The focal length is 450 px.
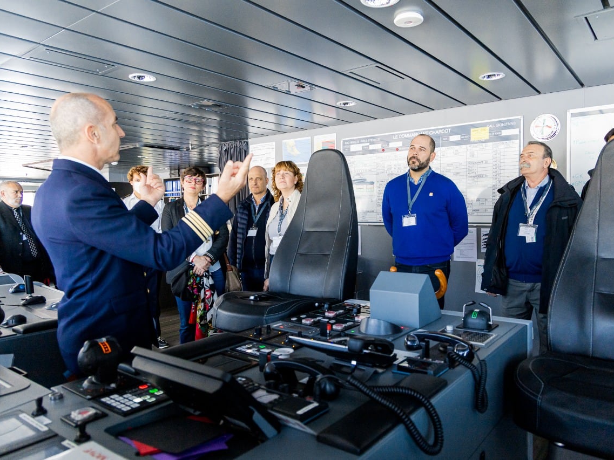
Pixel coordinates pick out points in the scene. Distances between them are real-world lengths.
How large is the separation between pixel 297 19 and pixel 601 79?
2637 mm

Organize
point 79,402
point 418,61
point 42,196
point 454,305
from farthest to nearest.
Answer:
point 454,305 > point 418,61 > point 42,196 > point 79,402

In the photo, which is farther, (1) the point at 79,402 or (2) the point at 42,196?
(2) the point at 42,196

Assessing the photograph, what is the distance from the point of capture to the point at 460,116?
174 inches

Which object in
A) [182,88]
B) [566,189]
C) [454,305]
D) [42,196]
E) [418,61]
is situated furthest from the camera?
[454,305]

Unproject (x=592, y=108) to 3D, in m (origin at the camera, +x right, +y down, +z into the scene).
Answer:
(2.39, -1.02, 3.69)

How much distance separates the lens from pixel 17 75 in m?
3.29

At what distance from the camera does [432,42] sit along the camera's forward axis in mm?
2733

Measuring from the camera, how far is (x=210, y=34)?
2591 mm

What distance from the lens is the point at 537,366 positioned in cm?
137

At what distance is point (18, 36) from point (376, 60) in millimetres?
2159

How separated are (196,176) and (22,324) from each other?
1780 millimetres

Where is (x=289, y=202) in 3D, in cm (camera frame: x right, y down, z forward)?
(-14, -21, 349)

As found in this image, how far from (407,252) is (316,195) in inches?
44.8

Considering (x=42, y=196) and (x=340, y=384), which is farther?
(x=42, y=196)

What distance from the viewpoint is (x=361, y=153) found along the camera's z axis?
5.15 metres

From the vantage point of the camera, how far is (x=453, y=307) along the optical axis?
14.4 ft

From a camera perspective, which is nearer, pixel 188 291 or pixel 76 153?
pixel 76 153

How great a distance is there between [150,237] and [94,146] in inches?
14.8

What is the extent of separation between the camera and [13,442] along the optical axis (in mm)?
787

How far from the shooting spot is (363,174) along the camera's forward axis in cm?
514

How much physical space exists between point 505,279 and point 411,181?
972 mm

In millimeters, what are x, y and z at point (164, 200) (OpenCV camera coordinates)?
(-3201, -655, 10137)
